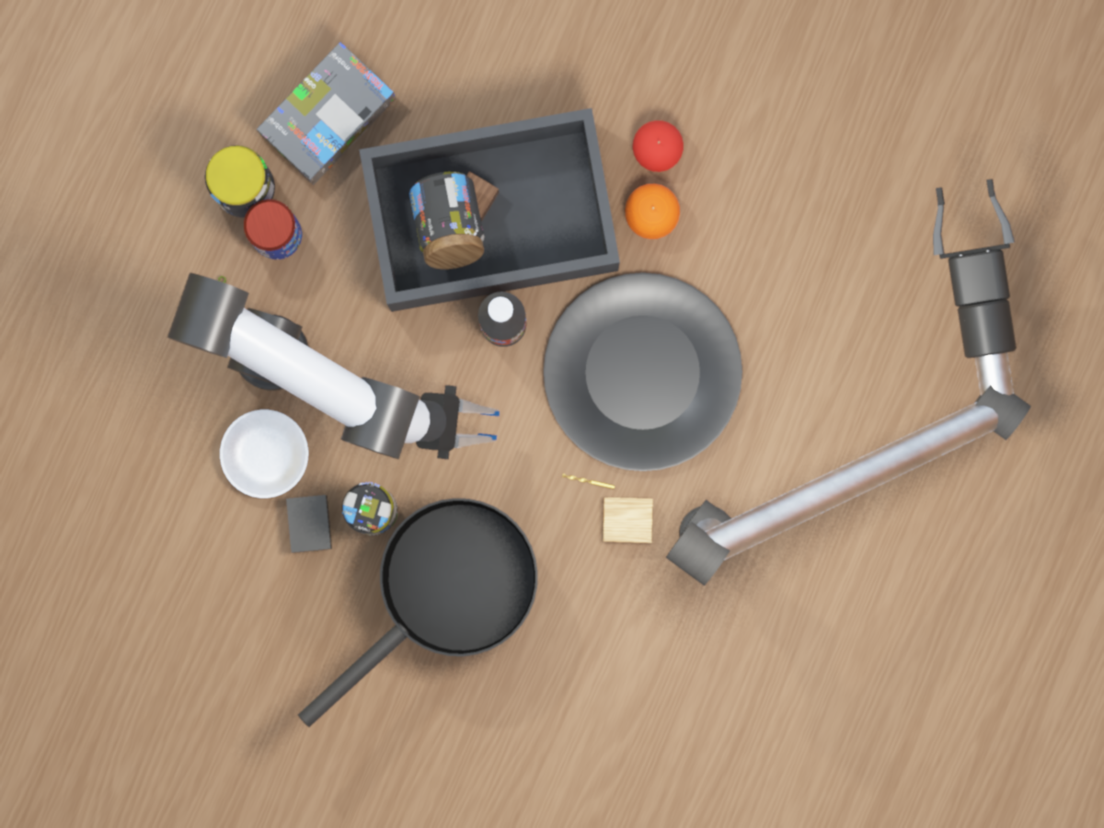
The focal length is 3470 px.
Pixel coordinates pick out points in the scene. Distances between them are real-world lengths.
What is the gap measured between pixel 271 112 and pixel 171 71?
14.2 centimetres

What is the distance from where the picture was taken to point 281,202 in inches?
173.52

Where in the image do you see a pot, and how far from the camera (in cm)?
(447, 587), 449.6 cm

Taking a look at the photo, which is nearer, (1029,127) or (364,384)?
(364,384)

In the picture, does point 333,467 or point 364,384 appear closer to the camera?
point 364,384

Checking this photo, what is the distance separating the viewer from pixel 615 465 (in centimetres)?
449.2

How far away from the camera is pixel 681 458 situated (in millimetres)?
4493

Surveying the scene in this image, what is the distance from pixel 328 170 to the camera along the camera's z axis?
178.29 inches

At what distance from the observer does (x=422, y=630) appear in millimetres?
4493

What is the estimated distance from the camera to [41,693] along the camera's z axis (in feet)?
14.743

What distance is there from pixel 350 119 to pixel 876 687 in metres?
1.000

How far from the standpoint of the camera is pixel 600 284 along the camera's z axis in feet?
14.779

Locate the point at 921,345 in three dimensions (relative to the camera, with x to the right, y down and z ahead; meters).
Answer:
(0.480, -0.089, 4.515)

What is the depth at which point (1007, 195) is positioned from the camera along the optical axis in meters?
4.525

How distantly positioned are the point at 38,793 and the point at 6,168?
812 millimetres

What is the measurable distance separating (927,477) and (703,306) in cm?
36.5

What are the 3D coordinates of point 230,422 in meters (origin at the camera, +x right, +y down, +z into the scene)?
(-0.418, 0.011, 4.512)

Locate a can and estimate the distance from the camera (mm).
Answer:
[272,229], 4402 mm
